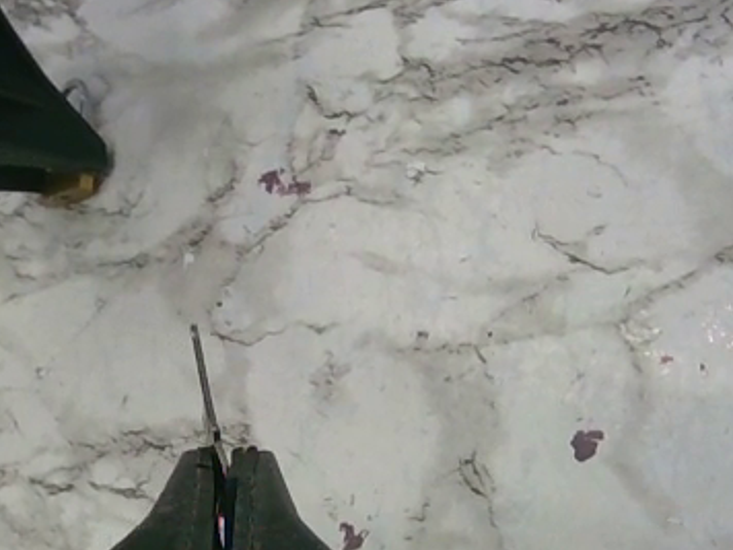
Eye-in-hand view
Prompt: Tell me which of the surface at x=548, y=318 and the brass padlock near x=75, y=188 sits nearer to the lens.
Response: The surface at x=548, y=318 is nearer.

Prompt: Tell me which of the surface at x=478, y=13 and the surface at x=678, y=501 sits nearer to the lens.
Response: The surface at x=678, y=501 is nearer.

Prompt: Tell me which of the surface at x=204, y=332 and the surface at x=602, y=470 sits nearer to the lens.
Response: The surface at x=602, y=470 is nearer.

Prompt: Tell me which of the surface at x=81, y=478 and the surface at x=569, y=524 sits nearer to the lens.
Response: The surface at x=569, y=524 is nearer.

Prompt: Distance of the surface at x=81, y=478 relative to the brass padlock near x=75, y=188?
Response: Close to 13.2 cm.

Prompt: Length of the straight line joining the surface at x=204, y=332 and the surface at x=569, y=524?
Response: Close to 15.2 cm.

